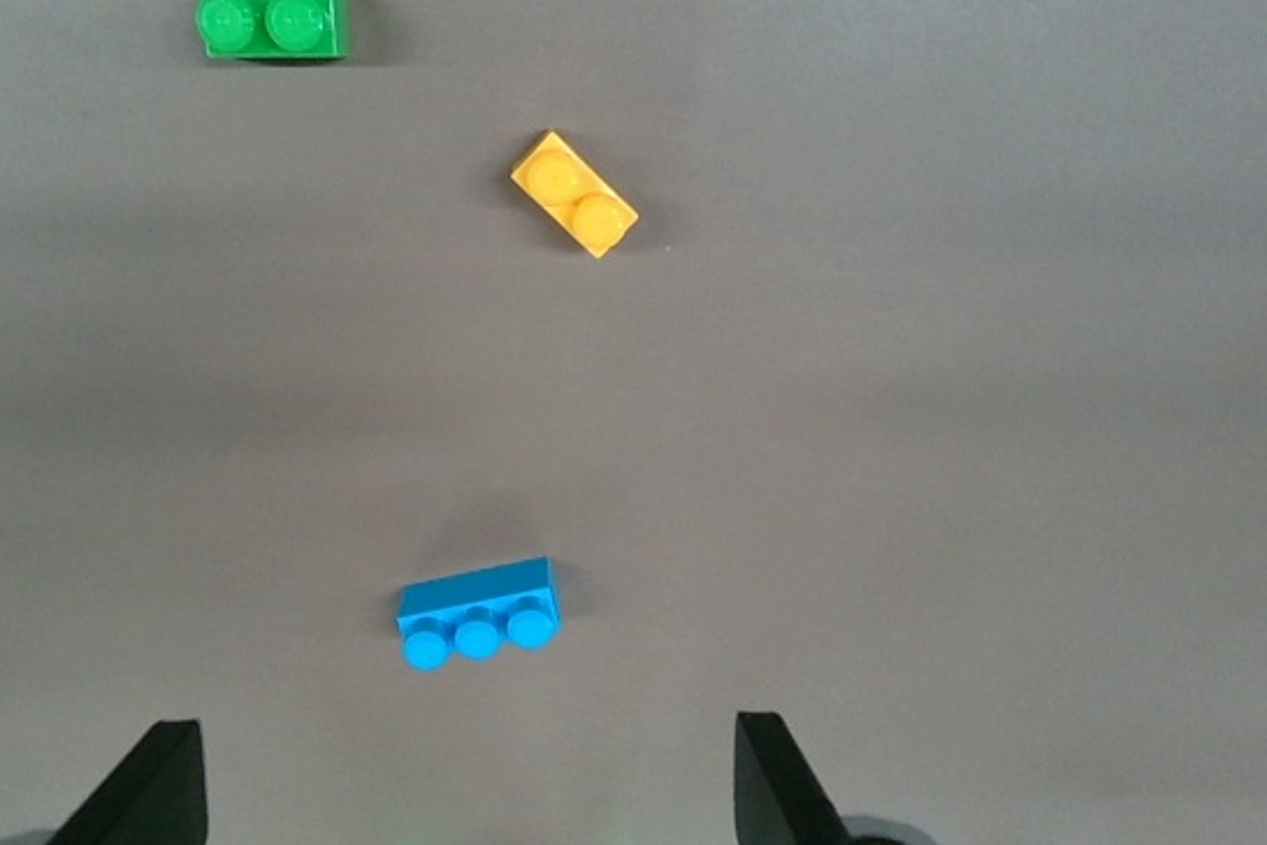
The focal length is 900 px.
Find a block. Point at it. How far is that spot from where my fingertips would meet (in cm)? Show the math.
Where the fingertips would meet: pixel (475, 733), depth ~ 16.4 cm
Block: pixel (553, 172), depth ~ 44.7 cm
Ahead = object depth - fingertip depth = 44.7 - 16.4 = 28.3 cm
Right of the fingertips ~ 2.1 cm
Down from the fingertips ~ -17.1 cm
Straight-line distance = sqrt(ahead**2 + right**2 + down**2) = sqrt(28.3**2 + 2.1**2 + (-17.1)**2) = 33.1 cm
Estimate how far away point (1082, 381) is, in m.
0.536
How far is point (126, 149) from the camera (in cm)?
47.9
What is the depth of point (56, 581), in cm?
56.8
